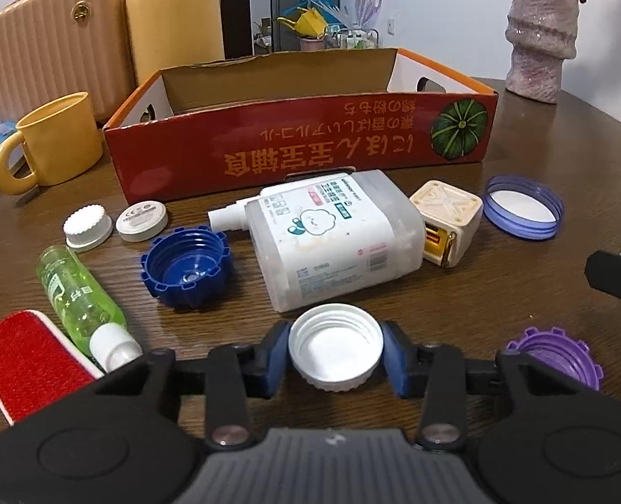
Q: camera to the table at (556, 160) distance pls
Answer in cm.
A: 32.9 cm
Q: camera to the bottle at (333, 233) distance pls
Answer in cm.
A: 17.1 cm
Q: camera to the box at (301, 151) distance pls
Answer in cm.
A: 27.3 cm
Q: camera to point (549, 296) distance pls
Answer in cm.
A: 18.7 cm
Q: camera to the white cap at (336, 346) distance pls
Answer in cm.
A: 15.4 cm
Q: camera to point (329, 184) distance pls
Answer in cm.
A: 20.4 cm
